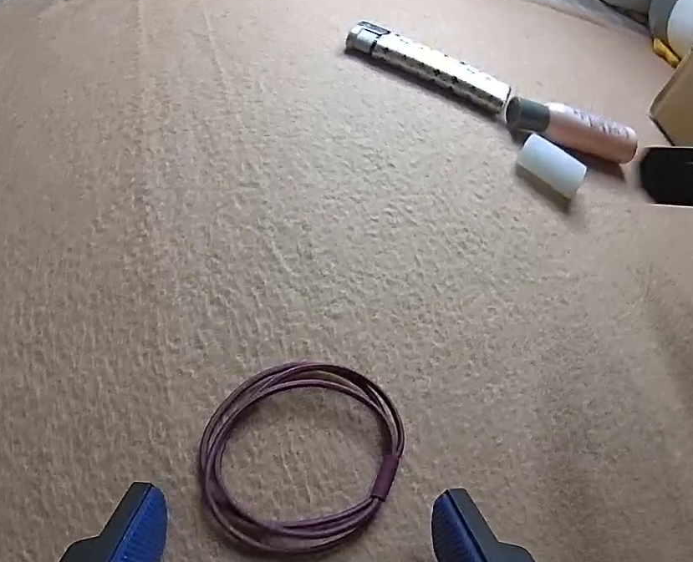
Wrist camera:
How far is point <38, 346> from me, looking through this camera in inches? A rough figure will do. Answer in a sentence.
Measured from the camera, point <38, 346> is 5 inches away.

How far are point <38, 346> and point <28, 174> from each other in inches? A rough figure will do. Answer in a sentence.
distance from point <38, 346> to point <28, 174> is roughly 3 inches

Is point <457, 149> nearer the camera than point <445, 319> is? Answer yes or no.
No

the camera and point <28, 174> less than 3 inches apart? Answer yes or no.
No

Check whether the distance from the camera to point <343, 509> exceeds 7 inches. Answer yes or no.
No

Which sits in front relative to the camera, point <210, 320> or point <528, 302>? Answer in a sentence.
Out of point <210, 320> and point <528, 302>, closest to the camera is point <210, 320>.

